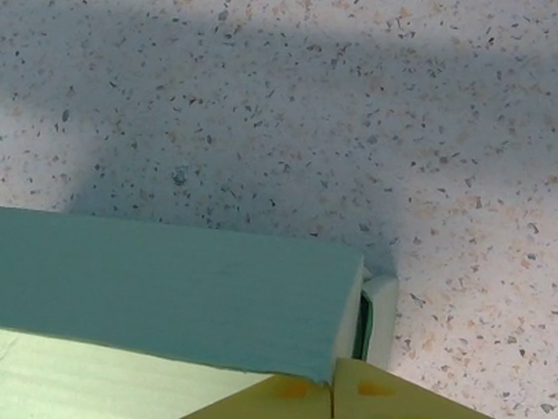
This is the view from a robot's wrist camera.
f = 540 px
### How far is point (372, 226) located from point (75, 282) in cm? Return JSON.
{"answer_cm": 12.5}

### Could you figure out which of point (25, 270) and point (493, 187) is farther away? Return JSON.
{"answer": "point (493, 187)"}

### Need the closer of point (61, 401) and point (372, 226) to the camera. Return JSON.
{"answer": "point (61, 401)"}

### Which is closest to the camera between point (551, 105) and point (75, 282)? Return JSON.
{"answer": "point (75, 282)"}

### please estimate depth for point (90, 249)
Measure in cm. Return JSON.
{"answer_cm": 12.5}

